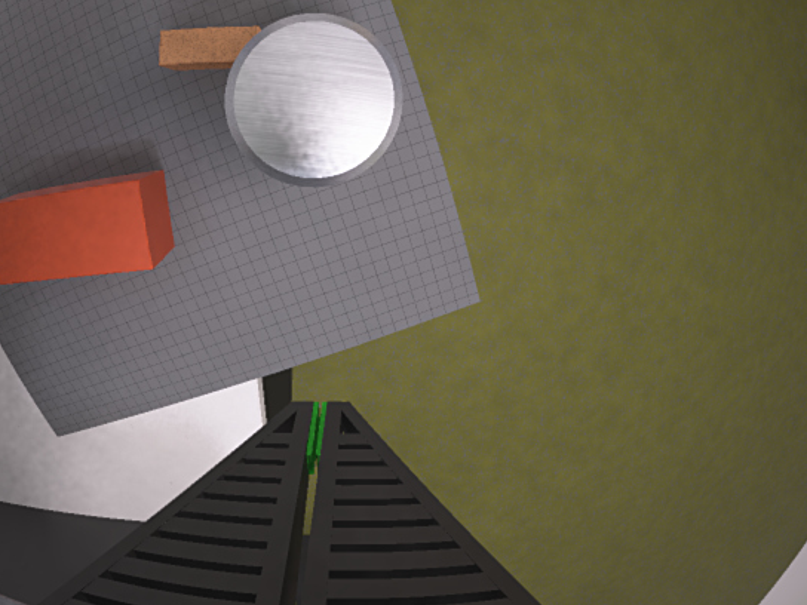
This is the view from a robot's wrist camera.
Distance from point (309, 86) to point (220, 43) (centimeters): 10 cm
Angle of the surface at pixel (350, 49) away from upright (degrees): 90°
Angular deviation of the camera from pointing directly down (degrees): 25°
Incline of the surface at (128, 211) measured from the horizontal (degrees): 0°
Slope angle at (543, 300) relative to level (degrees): 0°
